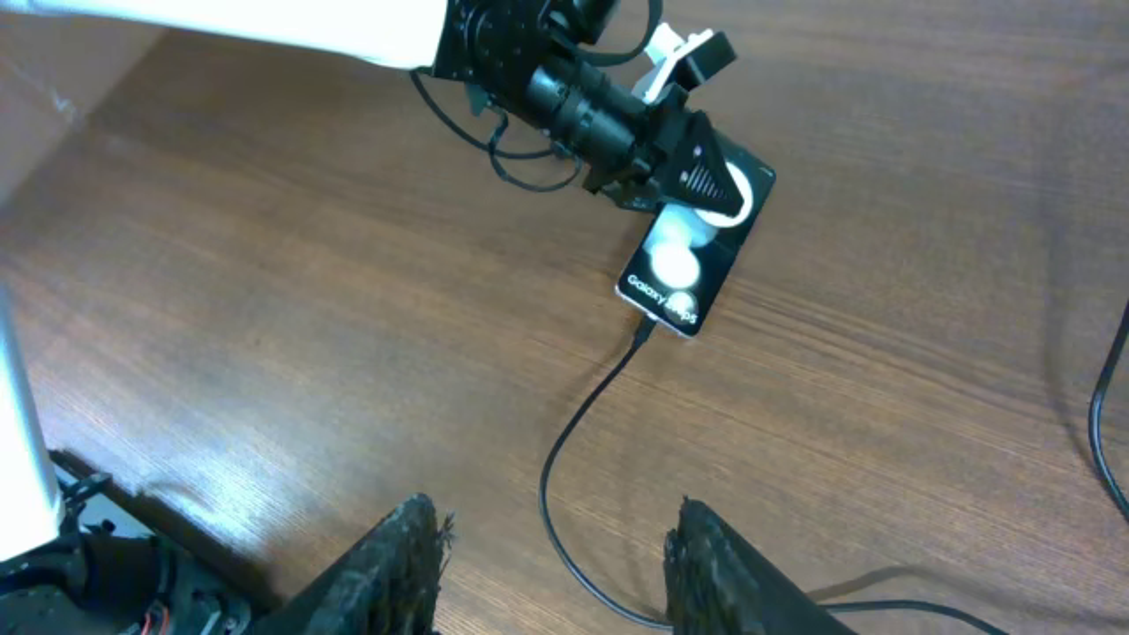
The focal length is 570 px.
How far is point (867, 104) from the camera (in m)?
0.492
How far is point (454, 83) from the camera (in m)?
0.626
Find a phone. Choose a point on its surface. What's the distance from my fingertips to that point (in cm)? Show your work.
Where the fingertips would meet: at (558, 526), depth ≈ 9.5 cm
Phone: at (683, 258), depth ≈ 43.8 cm
Ahead = object depth - fingertip depth = 43.8 - 9.5 = 34.3 cm
Right of the fingertips ≈ 9.5 cm
Down from the fingertips ≈ -7.9 cm
Straight-line distance = √(ahead² + right² + down²) = √(34.3² + 9.5² + (-7.9)²) = 36.5 cm
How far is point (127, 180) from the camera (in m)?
0.681
